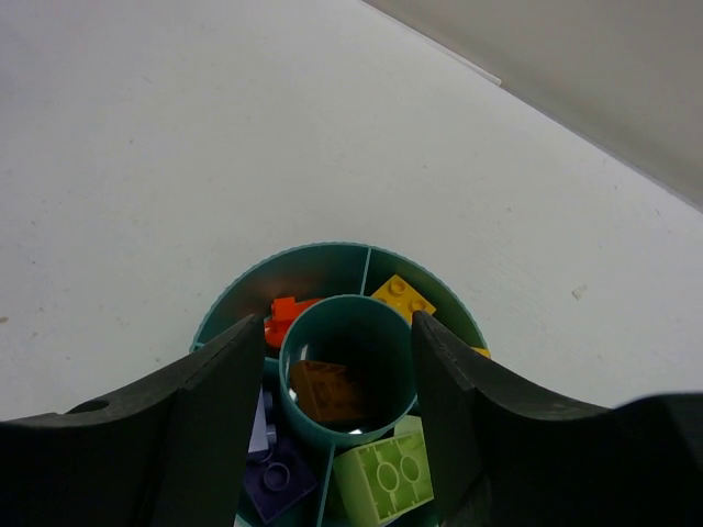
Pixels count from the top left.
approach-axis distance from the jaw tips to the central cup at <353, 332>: 3.7 cm
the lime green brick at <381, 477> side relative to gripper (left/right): right
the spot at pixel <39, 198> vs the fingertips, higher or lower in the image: higher
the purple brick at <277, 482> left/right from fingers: left 3.4 cm
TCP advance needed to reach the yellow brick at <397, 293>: 6.4 cm
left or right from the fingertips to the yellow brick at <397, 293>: right
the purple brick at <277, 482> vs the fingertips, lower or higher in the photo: lower
